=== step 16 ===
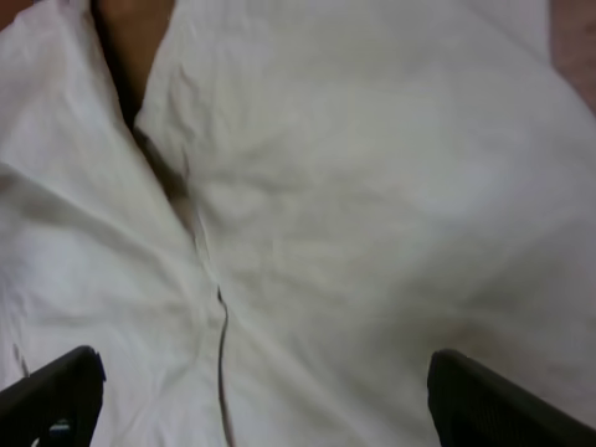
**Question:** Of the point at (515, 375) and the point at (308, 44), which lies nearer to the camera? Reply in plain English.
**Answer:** Pretty sure it's the point at (515, 375).

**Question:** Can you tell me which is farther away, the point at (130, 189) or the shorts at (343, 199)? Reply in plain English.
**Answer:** I think the point at (130, 189).

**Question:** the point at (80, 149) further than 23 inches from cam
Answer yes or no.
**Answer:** no

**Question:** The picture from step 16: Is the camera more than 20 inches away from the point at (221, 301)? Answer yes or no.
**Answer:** no

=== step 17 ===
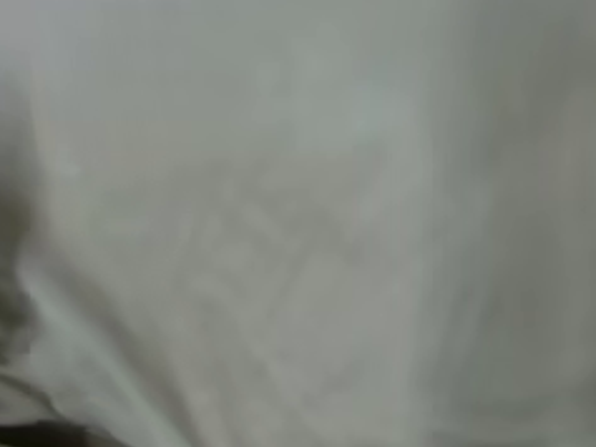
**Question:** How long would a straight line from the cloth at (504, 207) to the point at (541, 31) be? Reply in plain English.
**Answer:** Around 1.9 inches.

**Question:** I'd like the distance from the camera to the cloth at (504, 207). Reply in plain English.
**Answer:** It's about 8.9 inches away.

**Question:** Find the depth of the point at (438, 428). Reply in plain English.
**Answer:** Around 9.6 inches.

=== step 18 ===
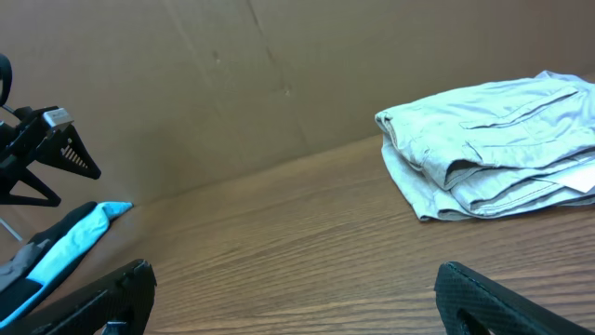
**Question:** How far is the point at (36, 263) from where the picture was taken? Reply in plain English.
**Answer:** About 23.8 inches.

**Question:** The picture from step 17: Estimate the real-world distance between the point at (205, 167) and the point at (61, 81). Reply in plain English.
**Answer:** I get 2.3 inches.

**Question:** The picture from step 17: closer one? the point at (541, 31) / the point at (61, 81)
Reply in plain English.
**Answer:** That's the point at (541, 31).

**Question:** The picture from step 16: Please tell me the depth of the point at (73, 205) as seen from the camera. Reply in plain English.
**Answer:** The depth is 13.8 inches.

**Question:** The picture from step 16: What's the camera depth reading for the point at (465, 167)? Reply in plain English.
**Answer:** About 9.5 inches from the camera.

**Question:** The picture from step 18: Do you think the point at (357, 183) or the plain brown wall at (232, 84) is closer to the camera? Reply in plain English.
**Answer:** the point at (357, 183)

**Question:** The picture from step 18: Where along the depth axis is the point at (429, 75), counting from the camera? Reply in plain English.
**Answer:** The depth is 22.2 inches.

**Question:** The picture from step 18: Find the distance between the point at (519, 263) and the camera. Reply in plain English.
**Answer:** Roughly 10.5 inches from the viewpoint.

